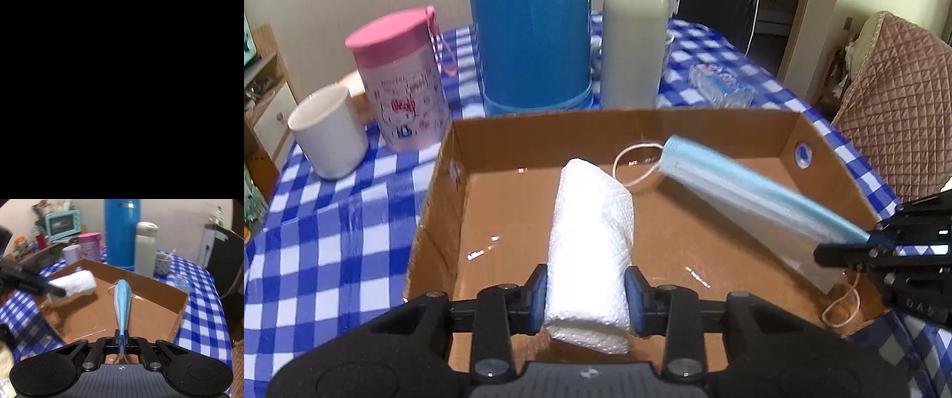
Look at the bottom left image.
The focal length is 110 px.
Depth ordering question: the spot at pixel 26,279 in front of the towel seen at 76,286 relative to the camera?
Yes.
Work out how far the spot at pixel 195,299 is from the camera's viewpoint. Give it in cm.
30.0 cm.
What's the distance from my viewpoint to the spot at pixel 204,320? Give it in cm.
24.0 cm.
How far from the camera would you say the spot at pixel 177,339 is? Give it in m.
0.205 m.
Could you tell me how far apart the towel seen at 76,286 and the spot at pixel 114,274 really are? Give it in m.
0.118 m.
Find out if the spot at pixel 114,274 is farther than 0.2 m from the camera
Yes.
